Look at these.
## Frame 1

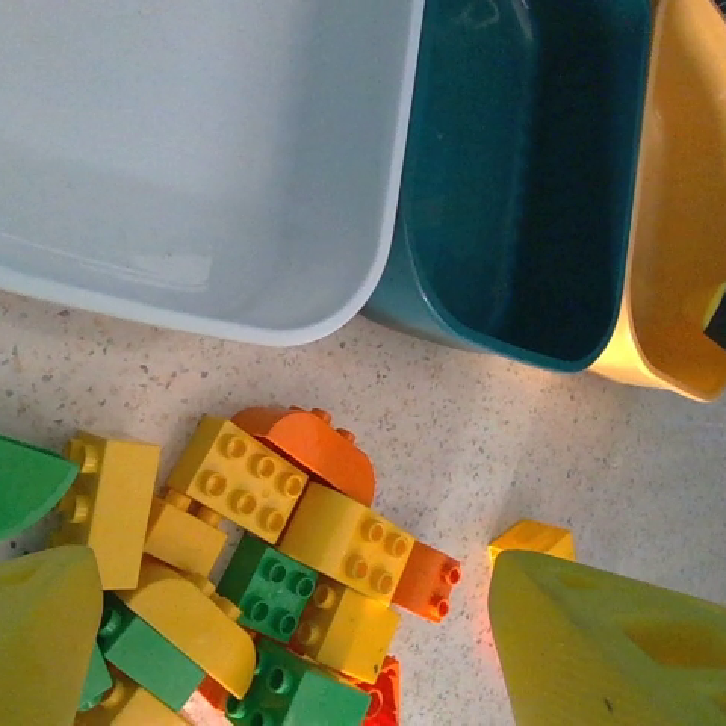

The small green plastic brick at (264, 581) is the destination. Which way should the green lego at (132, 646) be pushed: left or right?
right
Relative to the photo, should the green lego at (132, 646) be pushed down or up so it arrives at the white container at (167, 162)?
up
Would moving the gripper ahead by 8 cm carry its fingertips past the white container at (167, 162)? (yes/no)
No
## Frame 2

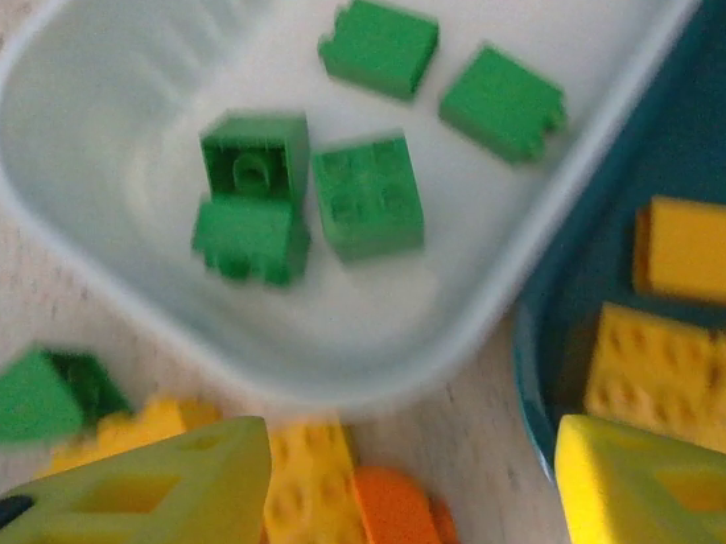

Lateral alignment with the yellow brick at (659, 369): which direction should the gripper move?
right
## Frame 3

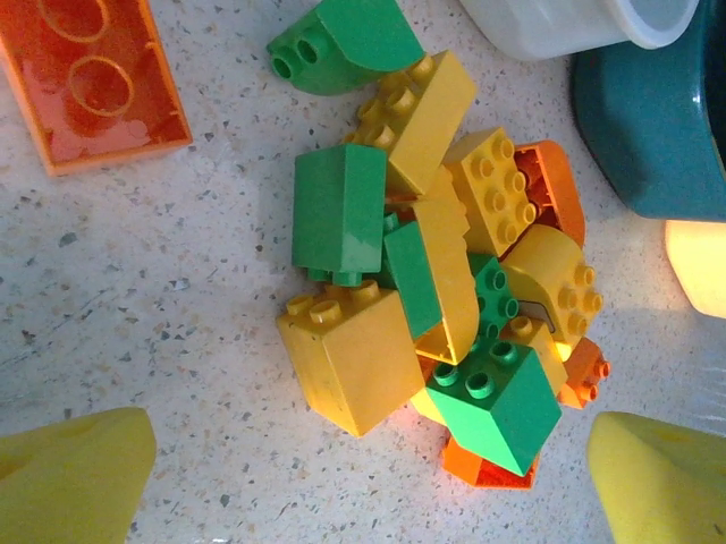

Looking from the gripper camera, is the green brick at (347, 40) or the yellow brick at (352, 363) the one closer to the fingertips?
yellow brick
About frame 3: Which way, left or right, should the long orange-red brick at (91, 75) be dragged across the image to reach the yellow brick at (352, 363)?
right
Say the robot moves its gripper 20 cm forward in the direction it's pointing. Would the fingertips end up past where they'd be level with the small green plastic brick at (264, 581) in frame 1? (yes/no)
Yes
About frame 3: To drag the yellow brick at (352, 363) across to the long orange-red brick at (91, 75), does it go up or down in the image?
up
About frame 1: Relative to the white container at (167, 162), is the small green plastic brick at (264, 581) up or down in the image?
down
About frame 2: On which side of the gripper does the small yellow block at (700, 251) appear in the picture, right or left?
right
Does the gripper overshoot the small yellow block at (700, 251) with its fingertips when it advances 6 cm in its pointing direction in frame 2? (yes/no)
No
